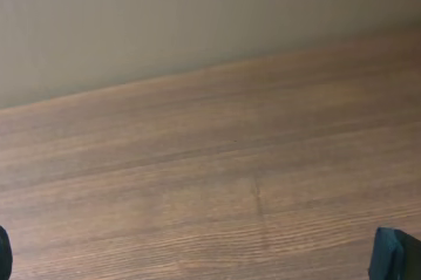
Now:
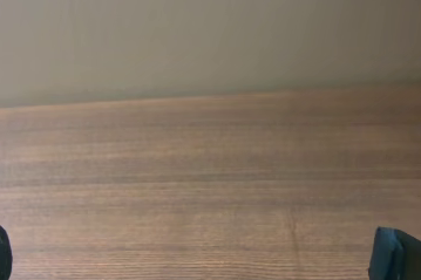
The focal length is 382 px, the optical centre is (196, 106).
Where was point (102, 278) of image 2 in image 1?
[77, 270]
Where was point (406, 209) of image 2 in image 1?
[361, 159]
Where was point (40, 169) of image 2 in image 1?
[7, 173]
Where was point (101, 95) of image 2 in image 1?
[62, 90]
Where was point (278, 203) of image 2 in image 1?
[242, 171]
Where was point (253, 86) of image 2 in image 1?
[212, 59]
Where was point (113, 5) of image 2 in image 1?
out of view
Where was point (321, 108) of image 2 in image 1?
[279, 72]
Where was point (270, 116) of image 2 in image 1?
[230, 87]
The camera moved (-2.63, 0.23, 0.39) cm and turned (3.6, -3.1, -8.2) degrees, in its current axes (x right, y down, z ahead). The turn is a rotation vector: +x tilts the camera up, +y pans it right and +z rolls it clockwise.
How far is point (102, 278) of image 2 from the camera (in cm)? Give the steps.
In image 1: (77, 270)
Lens distortion: small
With the camera's turn undone = (77, 270) rotated by (-3.6, 3.1, 8.2) degrees = (72, 278)
Disparity in x = 72 − 102 = -30 px
Pixels from centre = 72 − 196 = -124 px
Depth = (focal length × move right − pixels from centre × move ahead) ÷ disparity = (382 × (-2.63) − (-124) × 0.39) ÷ (-30) = (-1004.66 − (-48.36)) ÷ (-30) = -956.3 ÷ (-30) = 31.9 cm
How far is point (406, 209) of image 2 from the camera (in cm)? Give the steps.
In image 1: (361, 159)
Lens distortion: small
With the camera's turn undone = (361, 159) rotated by (-3.6, 3.1, 8.2) degrees = (377, 211)
Disparity in x = 377 − 406 = -29 px
Pixels from centre = 377 − 196 = 181 px
Depth = (focal length × move right − pixels from centre × move ahead) ÷ disparity = (382 × (-2.63) − 181 × 0.39) ÷ (-29) = (-1004.66 − 70.59) ÷ (-29) = -1075.25 ÷ (-29) = 37.1 cm
